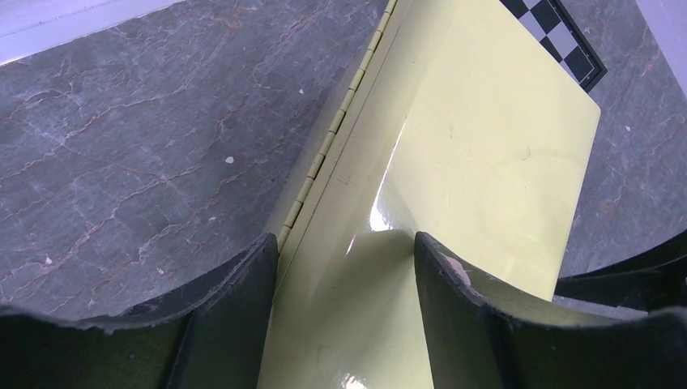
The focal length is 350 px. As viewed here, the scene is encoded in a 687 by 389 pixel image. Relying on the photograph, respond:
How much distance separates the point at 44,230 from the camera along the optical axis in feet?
0.888

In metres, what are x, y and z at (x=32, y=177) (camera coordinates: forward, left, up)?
(0.272, 0.249, 0.014)

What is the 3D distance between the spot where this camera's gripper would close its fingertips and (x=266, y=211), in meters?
0.191

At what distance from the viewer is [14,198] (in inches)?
10.51

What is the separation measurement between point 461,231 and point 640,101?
0.529 meters

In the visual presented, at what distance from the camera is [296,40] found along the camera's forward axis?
1.155ft

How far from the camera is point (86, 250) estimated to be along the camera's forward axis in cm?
27.8

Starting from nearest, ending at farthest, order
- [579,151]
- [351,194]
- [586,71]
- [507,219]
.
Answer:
[351,194]
[507,219]
[579,151]
[586,71]

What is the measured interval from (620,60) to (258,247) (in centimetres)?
61.0

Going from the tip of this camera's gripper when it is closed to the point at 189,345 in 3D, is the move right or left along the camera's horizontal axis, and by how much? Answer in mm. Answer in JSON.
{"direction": "left", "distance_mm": 27}

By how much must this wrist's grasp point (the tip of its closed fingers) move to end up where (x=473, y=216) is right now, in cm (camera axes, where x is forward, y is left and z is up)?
(1.8, -6.2, 0.8)

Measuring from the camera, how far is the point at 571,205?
0.202 meters

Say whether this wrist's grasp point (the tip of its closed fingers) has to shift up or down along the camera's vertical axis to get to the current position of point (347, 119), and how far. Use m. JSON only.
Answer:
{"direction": "up", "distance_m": 0.054}

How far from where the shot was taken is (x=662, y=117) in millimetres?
517

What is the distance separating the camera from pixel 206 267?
30.4 cm

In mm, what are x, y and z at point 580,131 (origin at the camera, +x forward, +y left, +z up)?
(208, -138, 38)

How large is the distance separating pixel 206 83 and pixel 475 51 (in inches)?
9.68

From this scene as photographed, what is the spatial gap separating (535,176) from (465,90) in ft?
0.210

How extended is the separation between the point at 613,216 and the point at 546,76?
374 millimetres

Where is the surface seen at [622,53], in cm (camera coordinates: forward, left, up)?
(50.6, -39.9, 20.7)

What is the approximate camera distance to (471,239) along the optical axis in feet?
0.545

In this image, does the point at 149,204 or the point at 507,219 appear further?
the point at 149,204

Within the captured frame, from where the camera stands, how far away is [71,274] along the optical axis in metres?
0.273

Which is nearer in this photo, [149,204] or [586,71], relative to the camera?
[149,204]

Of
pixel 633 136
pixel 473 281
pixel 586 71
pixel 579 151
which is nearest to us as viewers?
pixel 473 281

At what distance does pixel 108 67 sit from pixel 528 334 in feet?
1.187

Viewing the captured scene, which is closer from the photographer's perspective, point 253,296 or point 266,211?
point 253,296
